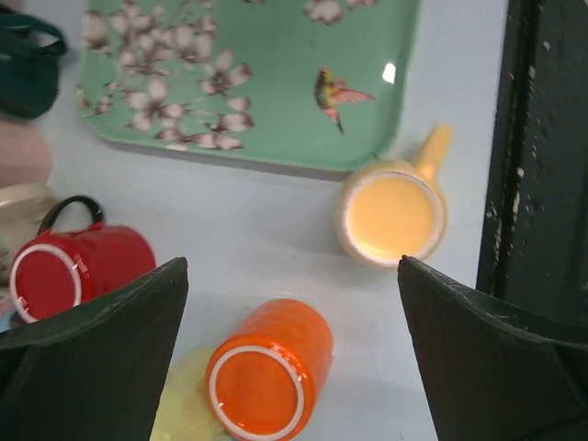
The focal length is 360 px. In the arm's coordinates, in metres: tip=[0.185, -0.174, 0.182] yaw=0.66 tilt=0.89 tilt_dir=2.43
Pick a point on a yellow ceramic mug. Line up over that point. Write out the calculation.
Yellow ceramic mug: at (392, 209)
Where the gripper would land: (342, 239)
Gap right in the image ≈ 0.041 m
Gap up in the image ≈ 0.024 m
Image right, in the arm's axes = (cos(yaw), sin(yaw)) = (cos(0.66), sin(0.66)) = (0.790, 0.613)
Image up, in the arm's axes = (-sin(yaw), cos(yaw)) = (-0.613, 0.790)
Move = gap right × image right + gap up × image up = 0.041 × (0.790, 0.613) + 0.024 × (-0.613, 0.790) = (0.018, 0.044) m
Goal = tip + move = (0.185, -0.174) + (0.018, 0.044) = (0.203, -0.130) m
Length of the move = √(0.018² + 0.044²) = 0.048 m
Lined up before moving (within 0.02 m)? 0.048 ≥ 0.02, so no
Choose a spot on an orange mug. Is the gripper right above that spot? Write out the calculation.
Orange mug: at (266, 374)
Where the gripper would land: (342, 239)
Gap right in the image ≈ -0.042 m
Gap up in the image ≈ -0.089 m
Image right, in the arm's axes = (cos(yaw), sin(yaw)) = (cos(0.66), sin(0.66)) = (0.790, 0.613)
Image up, in the arm's axes = (-sin(yaw), cos(yaw)) = (-0.613, 0.790)
Move = gap right × image right + gap up × image up = -0.042 × (0.790, 0.613) + (-0.089) × (-0.613, 0.790) = (0.021, -0.096) m
Goal = tip + move = (0.185, -0.174) + (0.021, -0.096) = (0.206, -0.270) m
Length of the move = √(0.021² + (-0.096)²) = 0.098 m
Lined up (within 0.02 m)? 0.098 ≥ 0.02, so no
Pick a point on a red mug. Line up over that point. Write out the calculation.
Red mug: at (62, 270)
Where the gripper would land: (342, 239)
Gap right in the image ≈ -0.210 m
Gap up in the image ≈ -0.021 m
Image right, in the arm's axes = (cos(yaw), sin(yaw)) = (cos(0.66), sin(0.66)) = (0.790, 0.613)
Image up, in the arm's axes = (-sin(yaw), cos(yaw)) = (-0.613, 0.790)
Move = gap right × image right + gap up × image up = -0.210 × (0.790, 0.613) + (-0.021) × (-0.613, 0.790) = (-0.153, -0.145) m
Goal = tip + move = (0.185, -0.174) + (-0.153, -0.145) = (0.032, -0.319) m
Length of the move = √((-0.153)² + (-0.145)²) = 0.211 m
Lined up before moving (within 0.02 m)? 0.211 ≥ 0.02, so no
